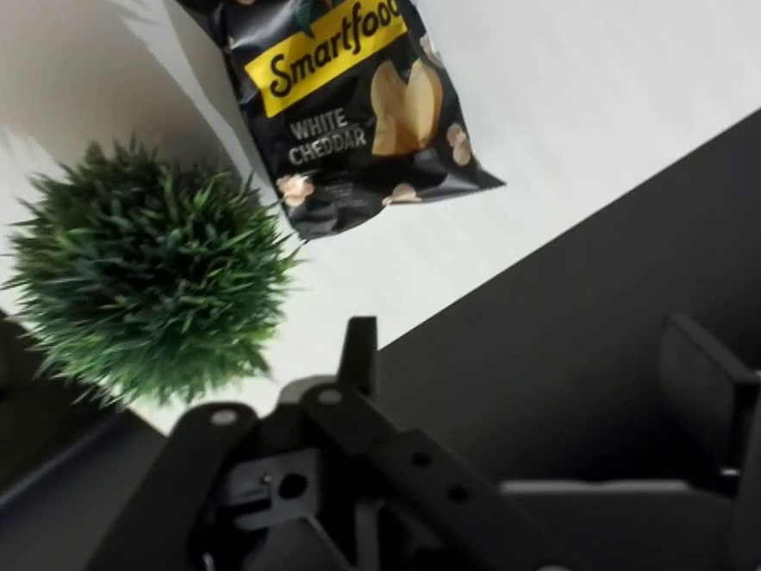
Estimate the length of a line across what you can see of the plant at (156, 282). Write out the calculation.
Physical size ≈ 12.8 cm
Endpoints: (13, 233), (278, 324)
Apparent size = √((278 - 13)² + (324 - 233)²) = 280 px
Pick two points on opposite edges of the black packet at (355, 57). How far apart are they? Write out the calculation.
Physical size ≈ 9.9 cm
Endpoints: (240, 110), (425, 26)
Apparent size = √((425 - 240)² + (110 - 26)²) = 203 px
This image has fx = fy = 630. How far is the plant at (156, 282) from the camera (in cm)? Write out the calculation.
Depth = focal length × physical size / apparent size = 630 × 12.8 / 280 = 28.8 cm
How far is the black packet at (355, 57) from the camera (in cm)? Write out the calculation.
Depth = focal length × physical size / apparent size = 630 × 9.9 / 203 = 30.7 cm
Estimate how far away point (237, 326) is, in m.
0.297
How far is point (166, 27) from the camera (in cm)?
32.8
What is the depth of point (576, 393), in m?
0.435
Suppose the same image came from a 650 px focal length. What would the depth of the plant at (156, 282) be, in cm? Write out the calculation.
Depth = focal length × physical size / apparent size = 650 × 12.8 / 280 = 29.7 cm
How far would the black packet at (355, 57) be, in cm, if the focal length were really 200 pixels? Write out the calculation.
Depth = focal length × physical size / apparent size = 200 × 9.9 / 203 = 9.8 cm
